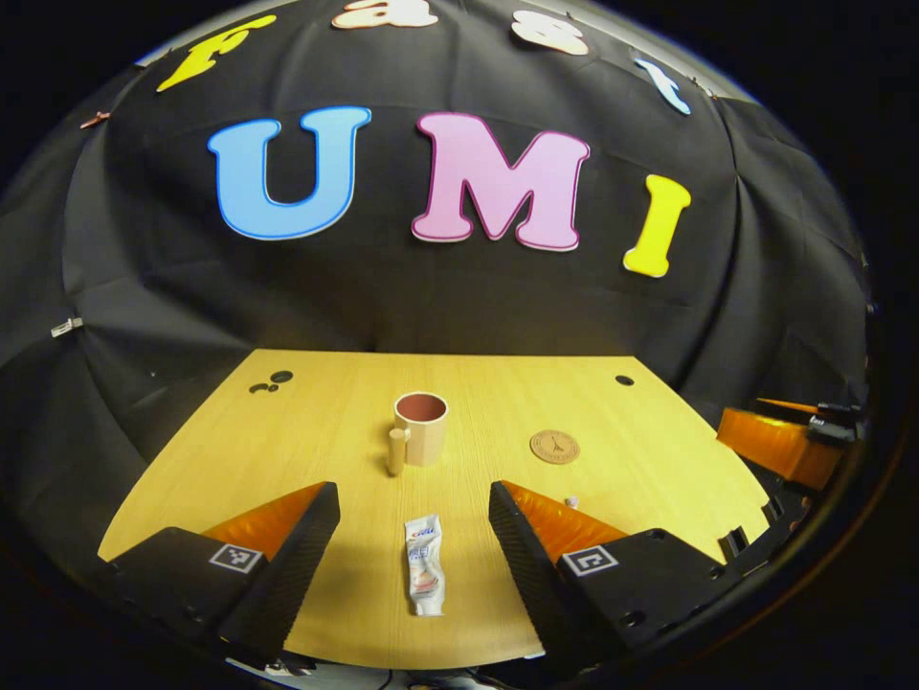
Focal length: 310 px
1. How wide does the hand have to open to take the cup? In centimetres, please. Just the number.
6.6
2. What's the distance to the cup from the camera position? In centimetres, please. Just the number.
44.4
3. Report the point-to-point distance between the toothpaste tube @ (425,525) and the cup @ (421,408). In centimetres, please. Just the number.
19.4
